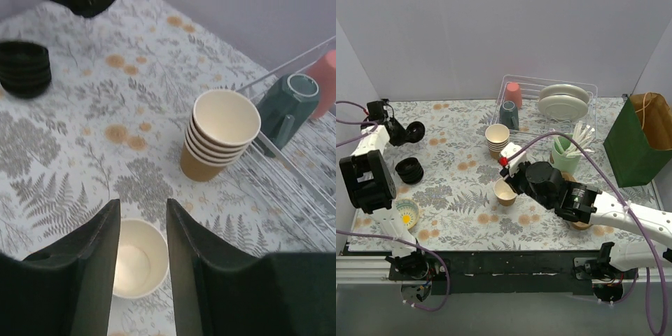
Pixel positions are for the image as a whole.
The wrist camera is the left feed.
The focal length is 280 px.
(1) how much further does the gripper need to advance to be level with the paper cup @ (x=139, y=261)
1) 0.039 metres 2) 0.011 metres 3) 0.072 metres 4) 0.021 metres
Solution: 3)
